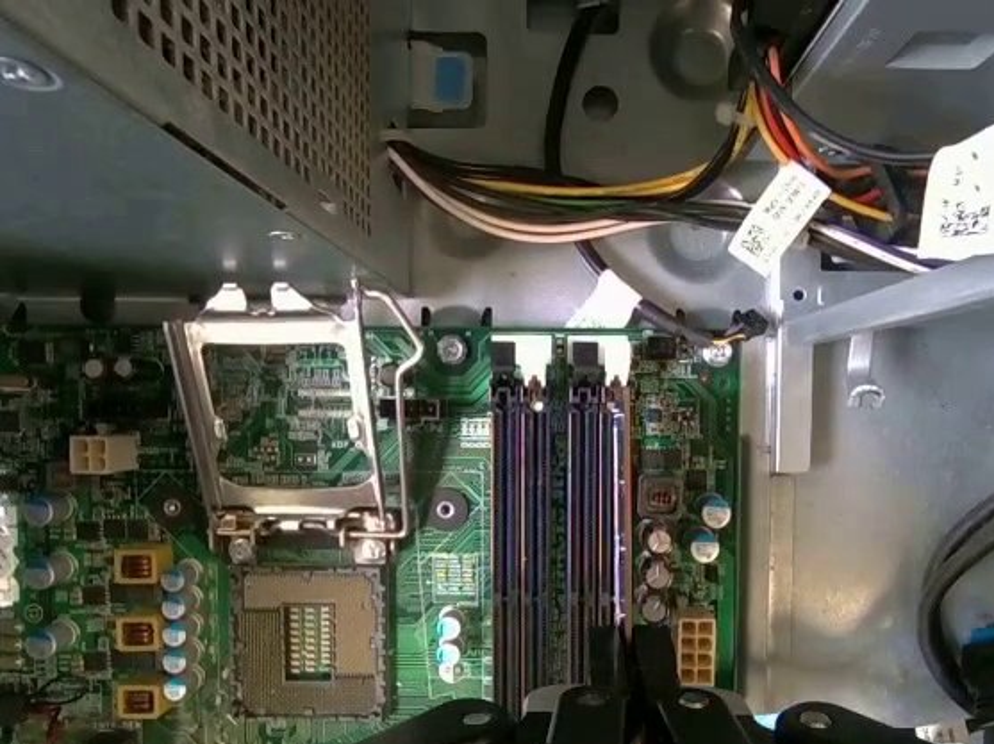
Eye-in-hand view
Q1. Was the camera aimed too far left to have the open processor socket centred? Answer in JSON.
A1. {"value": "no"}

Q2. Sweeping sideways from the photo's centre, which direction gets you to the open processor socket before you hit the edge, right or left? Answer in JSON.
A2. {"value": "left"}

